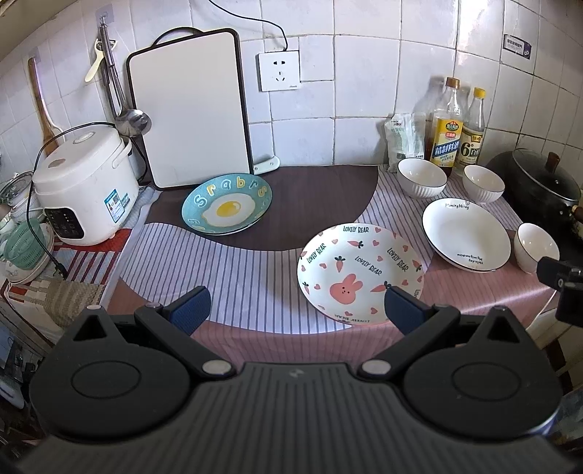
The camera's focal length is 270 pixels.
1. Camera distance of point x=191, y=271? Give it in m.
I'd estimate 0.45 m.
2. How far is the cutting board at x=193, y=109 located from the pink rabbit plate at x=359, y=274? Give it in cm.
The distance is about 49 cm.
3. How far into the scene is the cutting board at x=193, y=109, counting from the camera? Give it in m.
That's 0.54 m.
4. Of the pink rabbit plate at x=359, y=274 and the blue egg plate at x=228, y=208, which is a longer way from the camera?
The farther one is the blue egg plate.
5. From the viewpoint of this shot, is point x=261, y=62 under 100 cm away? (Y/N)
Y
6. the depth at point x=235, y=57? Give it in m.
Depth: 0.48 m.
